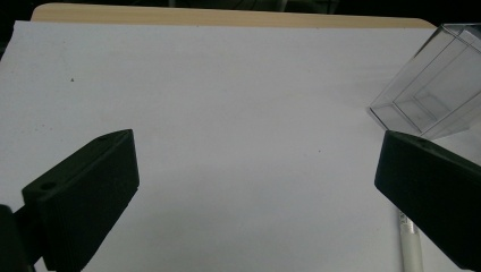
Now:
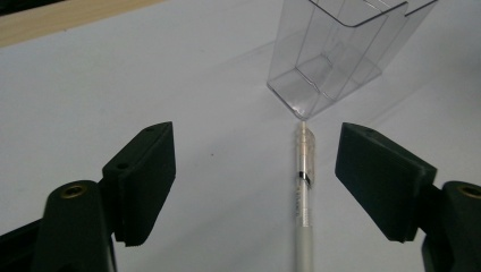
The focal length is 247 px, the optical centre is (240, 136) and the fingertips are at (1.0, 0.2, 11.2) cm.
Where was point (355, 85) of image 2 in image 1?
[447, 132]
